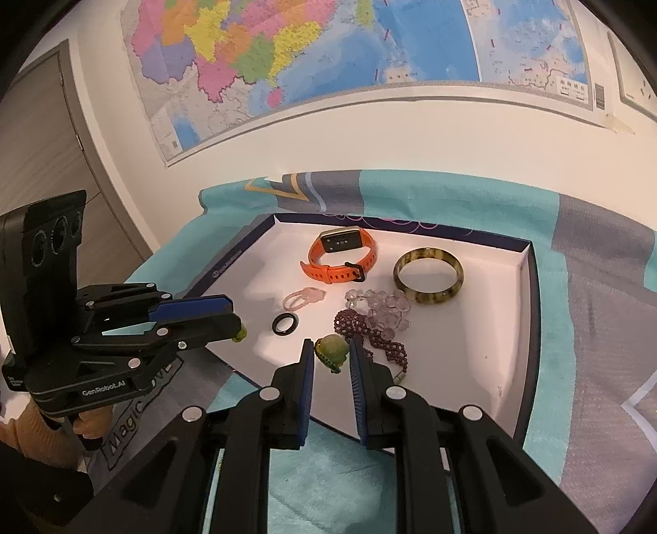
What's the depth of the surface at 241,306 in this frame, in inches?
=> 9.6 inches.
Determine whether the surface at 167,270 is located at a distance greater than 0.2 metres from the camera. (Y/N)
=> Y.
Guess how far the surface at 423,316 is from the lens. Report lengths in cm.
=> 18.2 centimetres.
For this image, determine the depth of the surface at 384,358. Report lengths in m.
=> 0.166 metres.
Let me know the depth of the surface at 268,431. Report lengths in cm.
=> 6.6 centimetres.
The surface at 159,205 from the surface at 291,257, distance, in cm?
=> 88.9 centimetres.
